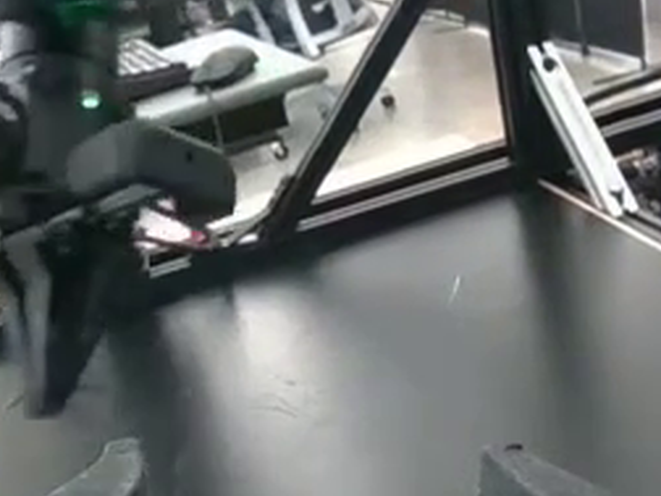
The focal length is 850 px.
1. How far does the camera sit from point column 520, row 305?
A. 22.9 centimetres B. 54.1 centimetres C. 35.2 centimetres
B
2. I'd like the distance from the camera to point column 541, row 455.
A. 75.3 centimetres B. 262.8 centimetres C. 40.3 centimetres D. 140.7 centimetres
C
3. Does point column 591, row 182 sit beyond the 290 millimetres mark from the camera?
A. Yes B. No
A
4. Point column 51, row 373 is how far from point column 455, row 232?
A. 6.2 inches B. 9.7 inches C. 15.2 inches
C
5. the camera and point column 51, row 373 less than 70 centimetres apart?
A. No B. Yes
B
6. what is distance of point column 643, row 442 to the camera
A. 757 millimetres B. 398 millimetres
B
